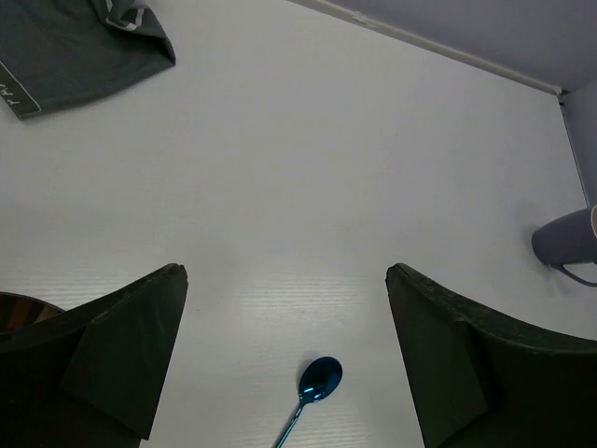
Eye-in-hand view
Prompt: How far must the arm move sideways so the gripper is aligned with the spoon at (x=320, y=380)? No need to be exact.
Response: right 26mm

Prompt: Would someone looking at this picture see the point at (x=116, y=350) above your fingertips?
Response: no

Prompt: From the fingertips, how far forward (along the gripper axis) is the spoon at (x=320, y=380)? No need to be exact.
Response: approximately 36mm

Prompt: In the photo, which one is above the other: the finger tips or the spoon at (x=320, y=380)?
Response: the finger tips

